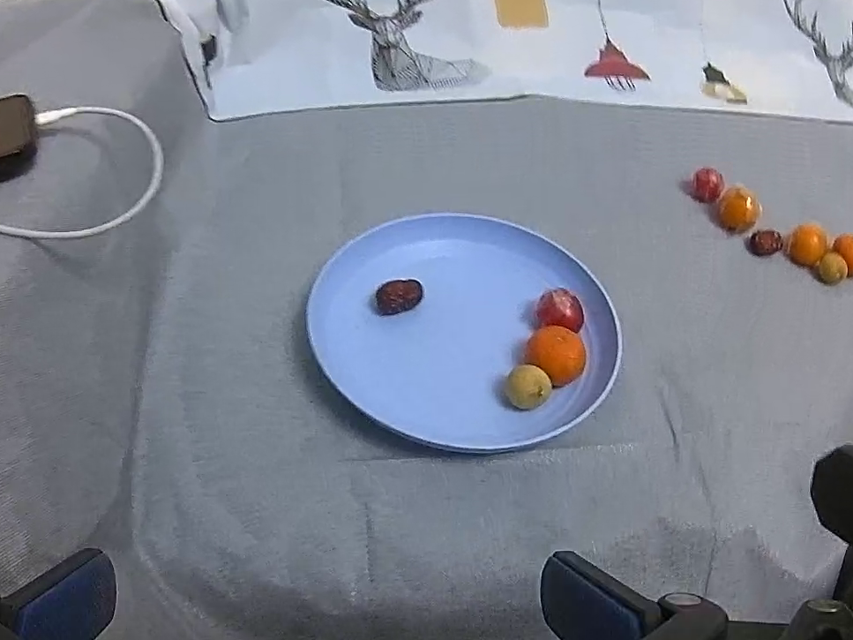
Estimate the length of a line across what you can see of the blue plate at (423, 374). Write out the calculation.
Actual span ≈ 19.9 cm
Opposite edges: (305, 313), (622, 355)
Span in the image = √((622 - 305)² + (355 - 313)²) = 320 px
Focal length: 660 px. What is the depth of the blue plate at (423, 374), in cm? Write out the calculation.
Distance from the camera = focal length × actual span / span in the image = 660 × 19.9 / 320 = 41.0 cm
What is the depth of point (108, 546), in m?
0.312
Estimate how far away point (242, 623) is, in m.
0.336
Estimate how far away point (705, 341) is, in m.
0.405
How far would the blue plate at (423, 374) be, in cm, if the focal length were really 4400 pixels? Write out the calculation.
Distance from the camera = focal length × actual span / span in the image = 4400 × 19.9 / 320 = 273.6 cm
